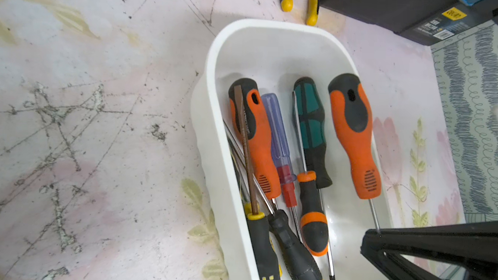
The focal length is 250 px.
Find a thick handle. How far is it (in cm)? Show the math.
Location: (350, 102)
Edges: (346, 74), (363, 198)
Apparent size = √((363 - 346)² + (198 - 74)²) = 125 px
True size ≈ 8.3 cm
Depth = focal length · true size / apparent size = 250 · 8.3 / 125 = 16.6 cm
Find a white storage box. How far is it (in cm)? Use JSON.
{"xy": [272, 52], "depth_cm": 22.7}
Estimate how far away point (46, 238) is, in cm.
15.5
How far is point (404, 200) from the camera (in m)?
0.390
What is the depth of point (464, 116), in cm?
56.0
